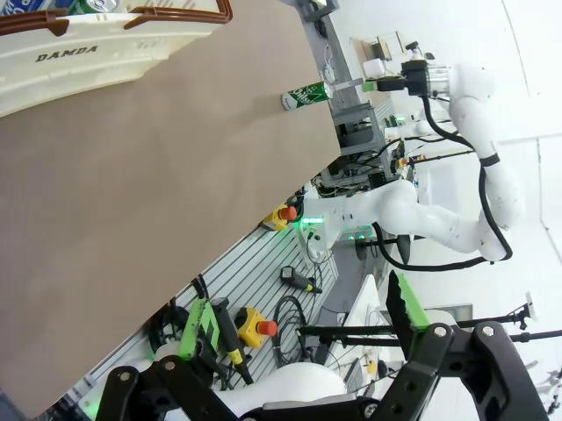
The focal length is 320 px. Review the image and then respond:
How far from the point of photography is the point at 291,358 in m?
0.977

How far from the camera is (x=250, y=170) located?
0.688 meters

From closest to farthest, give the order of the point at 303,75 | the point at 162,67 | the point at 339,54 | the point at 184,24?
the point at 184,24 < the point at 162,67 < the point at 303,75 < the point at 339,54

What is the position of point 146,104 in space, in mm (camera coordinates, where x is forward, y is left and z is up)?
(457, 229, 195)

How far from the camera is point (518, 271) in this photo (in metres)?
3.193

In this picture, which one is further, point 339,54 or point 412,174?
point 339,54

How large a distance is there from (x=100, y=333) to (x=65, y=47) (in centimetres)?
34.7

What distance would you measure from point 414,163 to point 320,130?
8.645 feet

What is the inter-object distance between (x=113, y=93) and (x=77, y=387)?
0.491 metres

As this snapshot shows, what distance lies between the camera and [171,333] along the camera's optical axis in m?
0.592

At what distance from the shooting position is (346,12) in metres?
4.047

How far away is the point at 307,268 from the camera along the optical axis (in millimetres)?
1134

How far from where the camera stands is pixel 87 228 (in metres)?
0.363

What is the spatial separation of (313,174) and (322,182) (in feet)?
7.738

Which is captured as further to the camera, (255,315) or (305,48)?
(305,48)

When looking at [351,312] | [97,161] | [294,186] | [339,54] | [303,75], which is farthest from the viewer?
[339,54]

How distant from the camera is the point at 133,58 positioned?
0.333m

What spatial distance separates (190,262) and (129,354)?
0.736ft

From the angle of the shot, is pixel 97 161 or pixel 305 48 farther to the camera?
pixel 305 48

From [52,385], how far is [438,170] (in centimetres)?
316.5

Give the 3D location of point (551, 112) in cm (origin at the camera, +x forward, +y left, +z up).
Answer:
(303.0, -360.2, 152.0)

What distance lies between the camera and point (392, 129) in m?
2.630

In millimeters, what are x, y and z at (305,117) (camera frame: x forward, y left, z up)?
(956, -57, 334)
